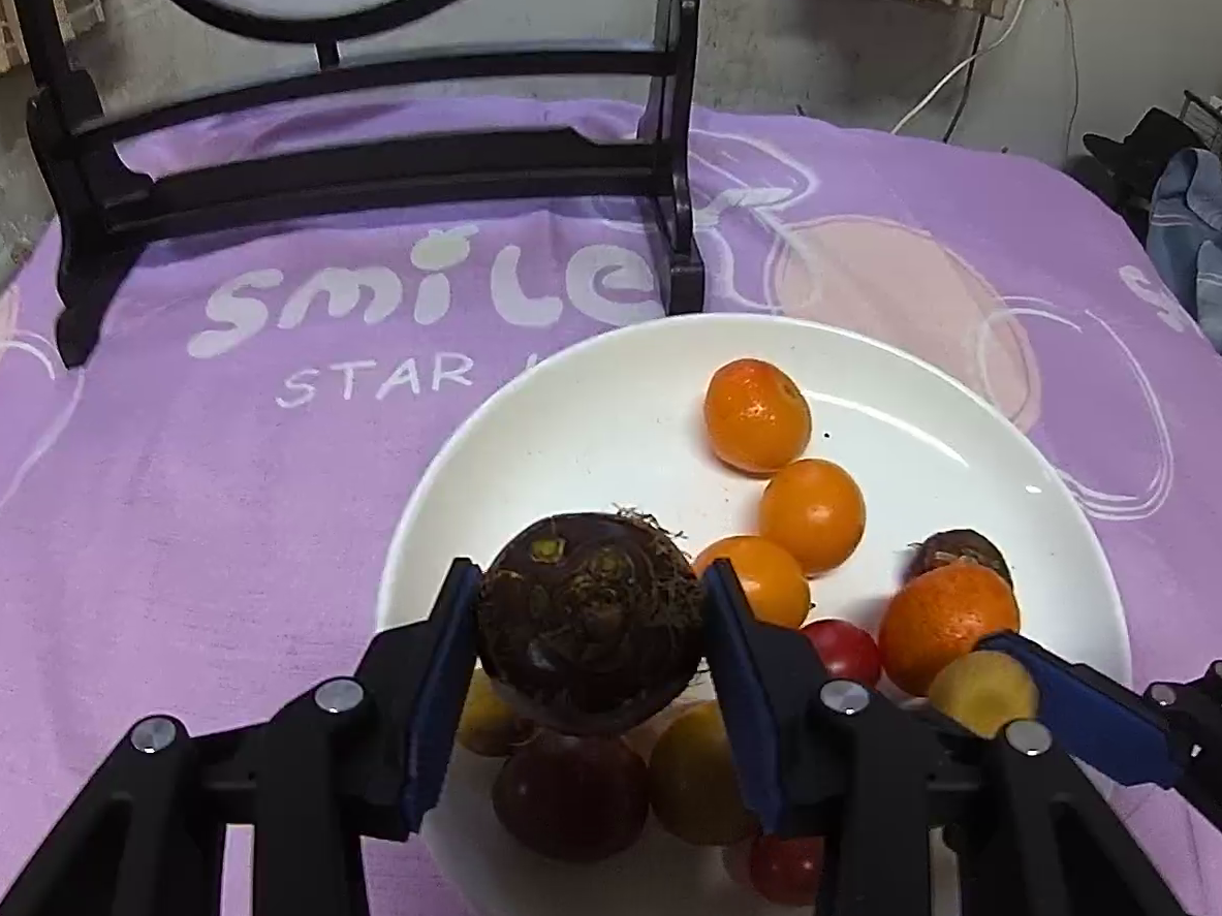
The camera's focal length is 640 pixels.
1. A vertical line starts at the photo's centre and slides sideways. To cross the purple printed cloth near (x=164, y=526) before reaching a side edge, which way should it slide, left or right?
left
2. To tow the purple printed cloth near (x=164, y=526) toward the nearer side edge of the picture, do you pull it left?
yes
